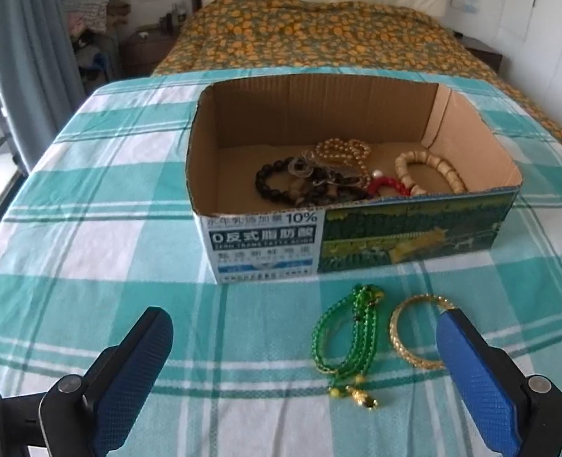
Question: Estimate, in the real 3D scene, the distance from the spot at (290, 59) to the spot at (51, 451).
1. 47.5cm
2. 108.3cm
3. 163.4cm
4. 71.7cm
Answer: 3. 163.4cm

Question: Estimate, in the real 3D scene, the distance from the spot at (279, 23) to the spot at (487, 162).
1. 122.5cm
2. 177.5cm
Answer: 2. 177.5cm

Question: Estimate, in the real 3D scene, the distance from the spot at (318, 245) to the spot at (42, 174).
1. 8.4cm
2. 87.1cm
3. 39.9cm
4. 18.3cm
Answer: 3. 39.9cm

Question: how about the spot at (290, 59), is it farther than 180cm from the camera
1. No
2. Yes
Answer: 1. No

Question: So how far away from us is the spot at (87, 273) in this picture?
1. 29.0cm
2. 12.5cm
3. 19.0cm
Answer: 1. 29.0cm

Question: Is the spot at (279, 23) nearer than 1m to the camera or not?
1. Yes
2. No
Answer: 2. No

